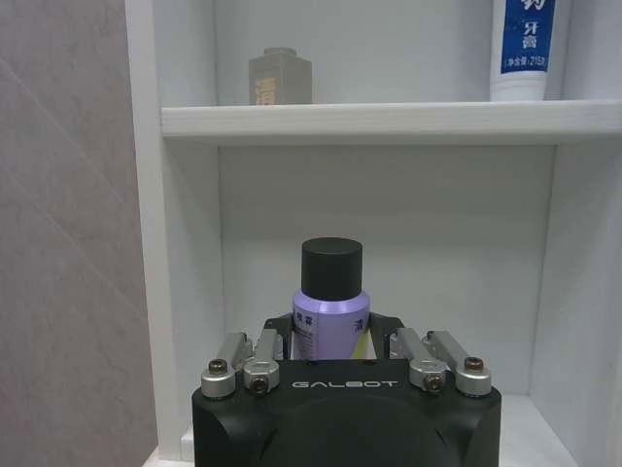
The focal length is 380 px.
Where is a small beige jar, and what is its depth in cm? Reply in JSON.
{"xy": [280, 75], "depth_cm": 24.9}
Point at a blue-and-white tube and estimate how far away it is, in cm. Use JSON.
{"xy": [524, 48], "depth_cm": 23.5}
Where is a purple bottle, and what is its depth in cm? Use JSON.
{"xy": [331, 309], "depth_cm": 19.5}
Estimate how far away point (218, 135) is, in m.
0.229
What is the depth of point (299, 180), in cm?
32.2
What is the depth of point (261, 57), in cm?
25.5
